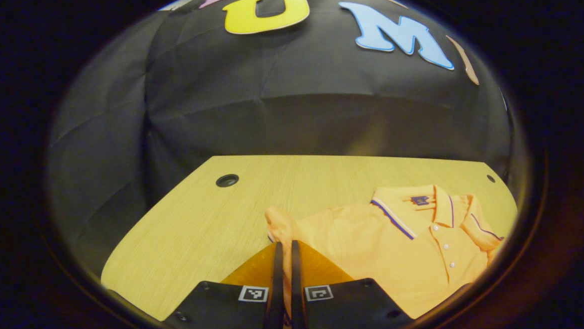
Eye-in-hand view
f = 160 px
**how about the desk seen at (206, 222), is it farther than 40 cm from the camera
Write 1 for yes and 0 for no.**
0

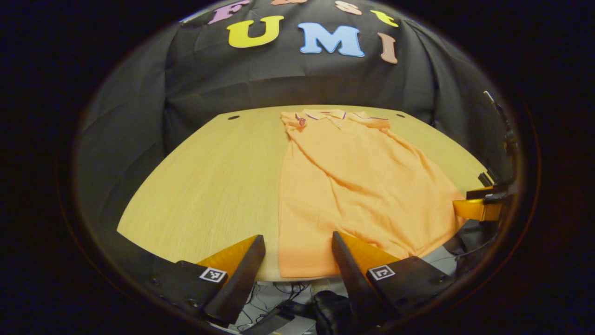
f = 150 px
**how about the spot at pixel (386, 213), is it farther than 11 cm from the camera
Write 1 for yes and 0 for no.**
1

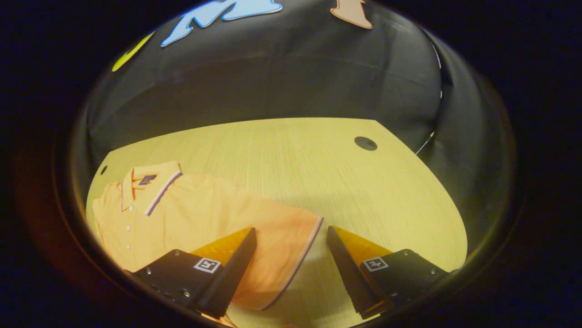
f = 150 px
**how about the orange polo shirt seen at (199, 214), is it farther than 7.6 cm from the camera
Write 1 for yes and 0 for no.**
1

